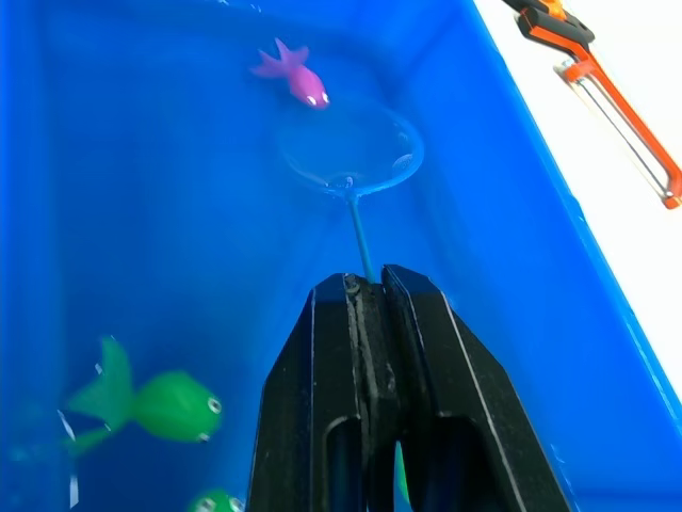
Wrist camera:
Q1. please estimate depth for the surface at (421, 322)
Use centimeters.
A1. Approximately 6.7 centimeters.

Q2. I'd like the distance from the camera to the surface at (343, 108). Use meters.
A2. Approximately 0.206 meters.

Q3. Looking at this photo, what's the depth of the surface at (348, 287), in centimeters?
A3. Approximately 8.1 centimeters.

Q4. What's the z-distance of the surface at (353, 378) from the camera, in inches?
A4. Approximately 2.3 inches.

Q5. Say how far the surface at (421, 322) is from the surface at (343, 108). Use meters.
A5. Approximately 0.162 meters.

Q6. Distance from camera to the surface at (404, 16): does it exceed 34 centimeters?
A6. No.

